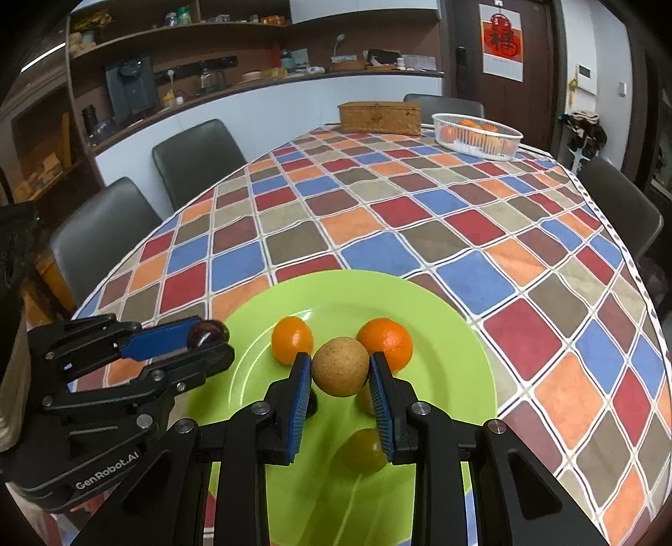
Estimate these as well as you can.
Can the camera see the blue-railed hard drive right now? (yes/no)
no
Give a pixel on a woven box, and its distance along the optical axis in cm.
[379, 116], 64.8 cm
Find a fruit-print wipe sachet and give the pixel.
I'd need a view that shows the fruit-print wipe sachet, and this one doesn't.
Where in the image do you see a dark purple fruit, and how far from the camera (in cm)?
[208, 333], 13.2 cm
Does this frame include the round tan-brown fruit? (yes/no)
yes
If I'm looking through this camera, how far away is the green fruit at [363, 450]?
12.4 cm
